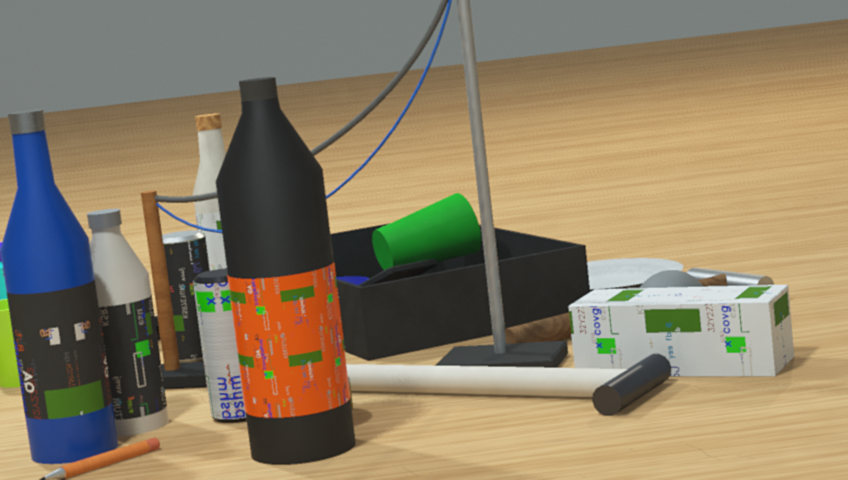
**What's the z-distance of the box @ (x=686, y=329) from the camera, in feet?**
5.4

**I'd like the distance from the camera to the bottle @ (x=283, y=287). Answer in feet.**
4.9

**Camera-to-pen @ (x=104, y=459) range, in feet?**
5.1

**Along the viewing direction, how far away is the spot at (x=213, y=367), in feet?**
5.4

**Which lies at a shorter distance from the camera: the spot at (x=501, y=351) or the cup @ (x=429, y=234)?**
spot at (x=501, y=351)

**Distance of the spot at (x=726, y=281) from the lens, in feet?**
6.4

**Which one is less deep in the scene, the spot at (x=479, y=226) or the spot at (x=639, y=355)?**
spot at (x=639, y=355)

